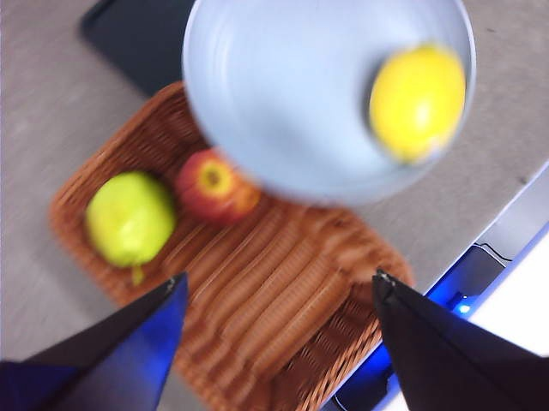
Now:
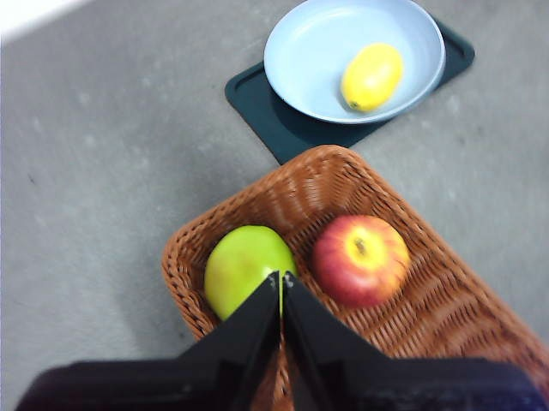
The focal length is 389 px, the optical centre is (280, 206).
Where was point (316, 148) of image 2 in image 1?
[168, 86]
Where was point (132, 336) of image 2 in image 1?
[54, 285]
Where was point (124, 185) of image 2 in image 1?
[9, 152]
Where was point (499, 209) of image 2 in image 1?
hidden
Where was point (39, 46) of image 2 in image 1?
out of view
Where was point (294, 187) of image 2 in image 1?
[158, 129]
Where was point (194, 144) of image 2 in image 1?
[65, 96]
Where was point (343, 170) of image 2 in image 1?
hidden
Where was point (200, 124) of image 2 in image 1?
[66, 73]
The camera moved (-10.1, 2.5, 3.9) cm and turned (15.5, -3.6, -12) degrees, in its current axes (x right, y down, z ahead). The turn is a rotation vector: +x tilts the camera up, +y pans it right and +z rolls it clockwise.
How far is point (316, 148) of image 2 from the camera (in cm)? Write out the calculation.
Same point in image 1: (168, 86)
Lens distortion: small
Without the rotation = (168, 86) rotated by (-15.5, 3.6, 12) degrees = (214, 178)
Parallax in x = 214 - 316 = -102 px
Pixels from centre = 214 - 280 = -66 px
Depth = (focal length · move right - pixels from centre · move ahead) / parallax = (389 · (-10.1) - (-66) · 3.9) / (-102) = (-3928.9 - (-257.4)) / (-102) = -3671.5 / (-102) = 36.0 cm
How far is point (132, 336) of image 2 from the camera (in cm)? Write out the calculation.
Same point in image 1: (54, 285)
Lens distortion: small
Without the rotation = (54, 285) rotated by (-15.5, 3.6, 12) degrees = (46, 347)
Parallax in x = 46 - 132 = -86 px
Pixels from centre = 46 - 280 = -234 px
Depth = (focal length · move right - pixels from centre · move ahead) / parallax = (389 · (-10.1) - (-234) · 3.9) / (-86) = (-3928.9 - (-912.6)) / (-86) = -3016.3 / (-86) = 35.1 cm
